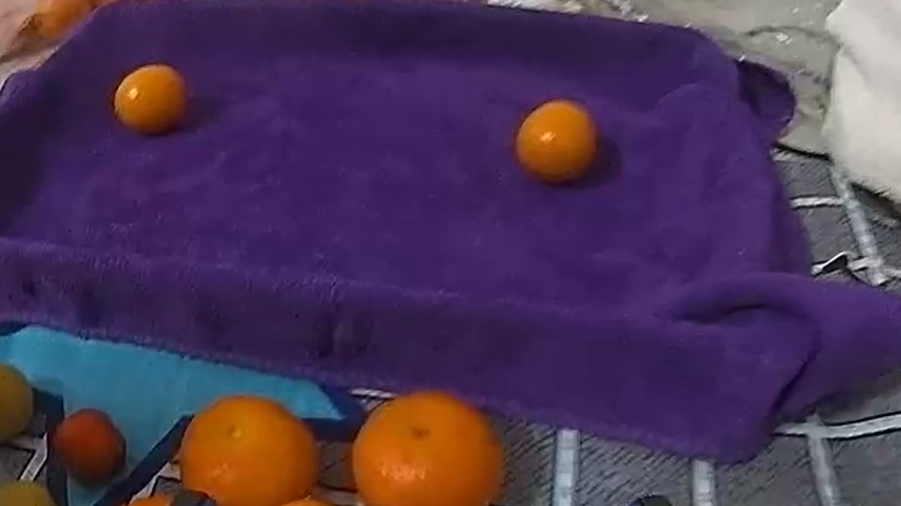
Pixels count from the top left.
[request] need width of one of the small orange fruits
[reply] 3.4 cm
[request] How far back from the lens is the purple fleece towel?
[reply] 28.3 cm
